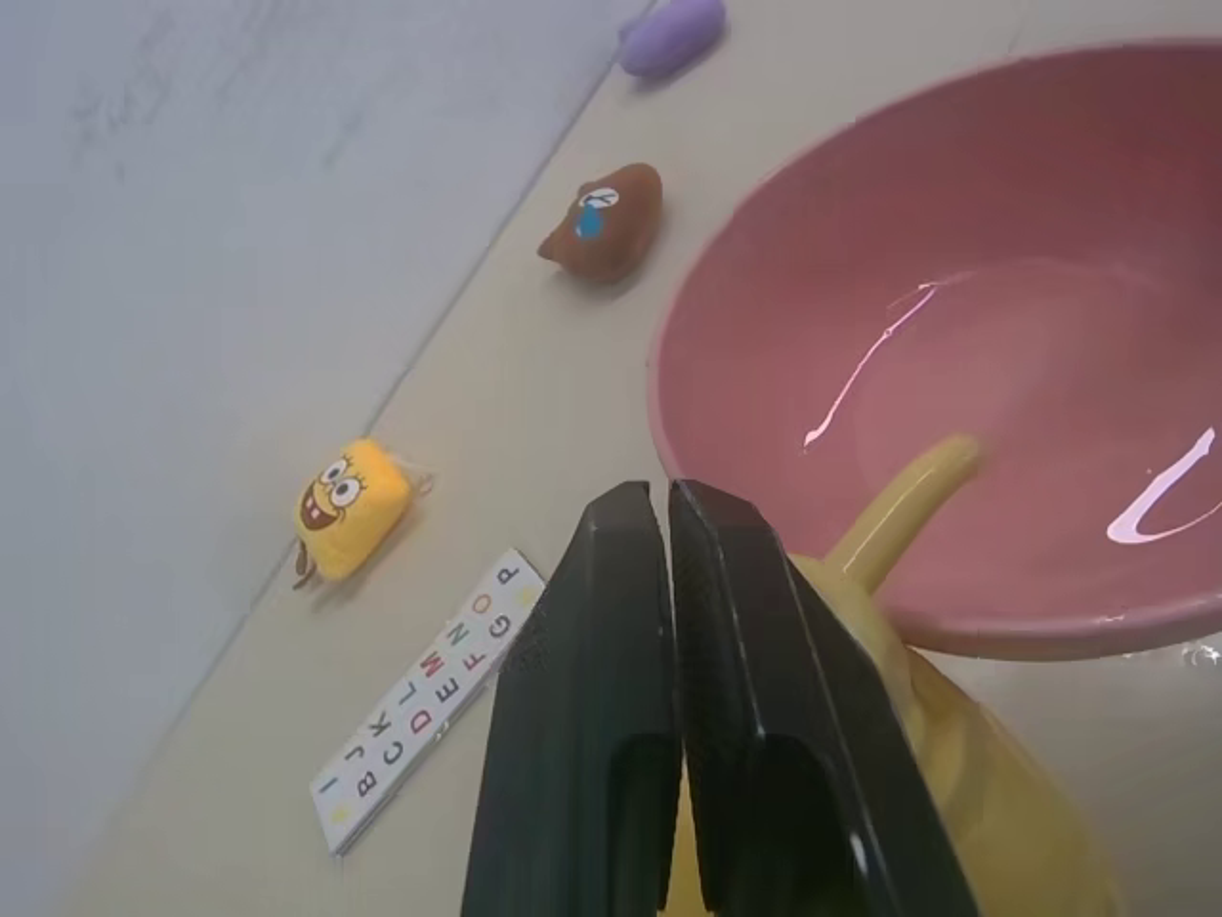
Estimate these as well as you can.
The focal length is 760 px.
What depth would a depth sensor at the camera report for the brown soft toy?

About 512 millimetres.

Tell me if the brown soft toy is wider than 90 millimetres. True or false?

False.

What's the end-to-end length of the brown soft toy?

About 94 millimetres.

How far into the scene is the pink bowl, counting from the camera?

About 206 millimetres.

